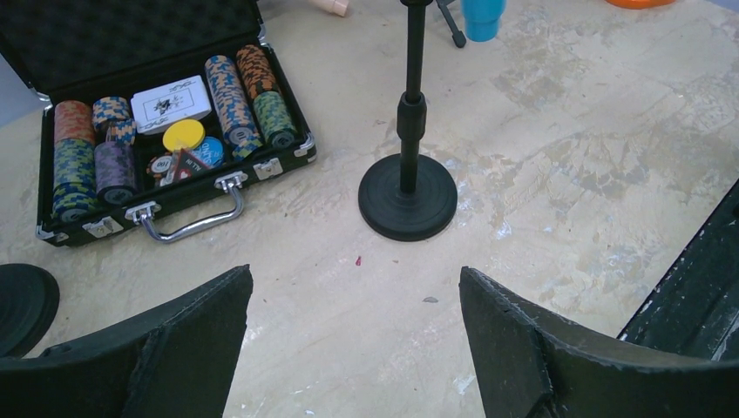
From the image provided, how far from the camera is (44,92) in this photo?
1.533ft

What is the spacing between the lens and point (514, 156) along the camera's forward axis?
17.63 inches

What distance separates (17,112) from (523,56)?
2.362 ft

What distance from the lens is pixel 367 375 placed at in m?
0.332

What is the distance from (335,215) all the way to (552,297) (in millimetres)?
236

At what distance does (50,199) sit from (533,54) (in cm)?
63.3

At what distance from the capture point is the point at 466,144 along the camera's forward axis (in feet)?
1.509

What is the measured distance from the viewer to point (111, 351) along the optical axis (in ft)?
0.227

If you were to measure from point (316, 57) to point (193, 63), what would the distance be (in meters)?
0.168

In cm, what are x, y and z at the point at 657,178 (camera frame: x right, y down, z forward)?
(32.3, -3.8, 42.4)

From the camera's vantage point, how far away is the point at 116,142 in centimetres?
42.6

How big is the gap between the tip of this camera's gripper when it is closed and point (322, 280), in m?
0.239

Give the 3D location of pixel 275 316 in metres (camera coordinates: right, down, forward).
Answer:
(-0.096, 0.101, 0.362)

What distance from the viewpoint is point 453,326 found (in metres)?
0.351

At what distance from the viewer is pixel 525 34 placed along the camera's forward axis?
0.562m

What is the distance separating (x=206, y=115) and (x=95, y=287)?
0.762ft

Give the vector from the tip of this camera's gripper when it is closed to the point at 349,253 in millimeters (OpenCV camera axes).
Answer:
(-20, 19, 244)

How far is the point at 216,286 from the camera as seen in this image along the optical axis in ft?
0.377

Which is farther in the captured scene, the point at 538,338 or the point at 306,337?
the point at 306,337

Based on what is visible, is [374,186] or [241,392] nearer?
[241,392]

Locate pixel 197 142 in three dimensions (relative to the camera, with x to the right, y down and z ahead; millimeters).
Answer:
(-213, -84, 445)

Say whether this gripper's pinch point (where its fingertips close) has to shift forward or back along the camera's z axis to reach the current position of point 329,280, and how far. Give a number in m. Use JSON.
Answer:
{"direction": "forward", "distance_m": 0.230}

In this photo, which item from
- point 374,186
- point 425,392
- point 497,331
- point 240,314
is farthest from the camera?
point 374,186

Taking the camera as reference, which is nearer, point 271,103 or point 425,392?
point 425,392

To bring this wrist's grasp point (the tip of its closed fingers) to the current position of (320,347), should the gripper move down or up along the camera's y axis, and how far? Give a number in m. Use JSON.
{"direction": "down", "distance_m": 0.101}

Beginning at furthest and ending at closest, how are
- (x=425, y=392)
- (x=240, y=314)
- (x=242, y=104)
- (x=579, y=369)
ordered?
(x=242, y=104), (x=425, y=392), (x=240, y=314), (x=579, y=369)

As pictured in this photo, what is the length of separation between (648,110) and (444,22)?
12.39 inches
